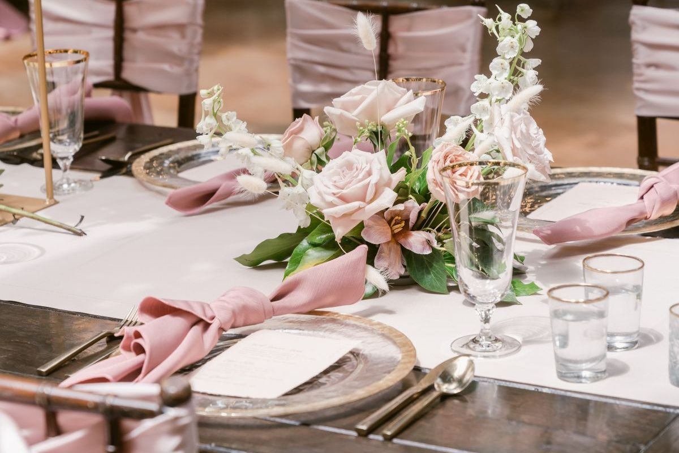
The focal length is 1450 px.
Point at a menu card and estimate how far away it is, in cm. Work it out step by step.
Position in the image: (269, 364)
Endpoints: (191, 382), (359, 341)
Apparent size = √((359 - 191)² + (382 - 341)²) = 173 px
Real size ≈ 19.8 cm
Distance = focal length × real size / apparent size = 1450 × 19.8 / 173 = 166.0 cm
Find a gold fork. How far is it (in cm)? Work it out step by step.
Position in the image: (86, 344)
Endpoints: (38, 374), (136, 314)
Apparent size = √((136 - 38)² + (374 - 314)²) = 115 px
Real size ≈ 13.8 cm
Distance = focal length × real size / apparent size = 1450 × 13.8 / 115 = 174.0 cm
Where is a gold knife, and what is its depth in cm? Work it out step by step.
Position in the image: (400, 401)
Endpoints: (356, 432), (455, 358)
Apparent size = √((455 - 356)² + (432 - 358)²) = 124 px
Real size ≈ 13.4 cm
Distance = focal length × real size / apparent size = 1450 × 13.4 / 124 = 156.7 cm
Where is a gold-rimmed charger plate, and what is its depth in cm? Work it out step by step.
Position in the image: (332, 382)
Endpoints: (194, 401), (410, 343)
Apparent size = √((410 - 194)² + (401 - 343)²) = 224 px
Real size ≈ 25.4 cm
Distance = focal length × real size / apparent size = 1450 × 25.4 / 224 = 164.4 cm
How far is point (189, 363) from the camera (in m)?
1.67
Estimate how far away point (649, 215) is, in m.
2.15
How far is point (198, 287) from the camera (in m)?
1.99
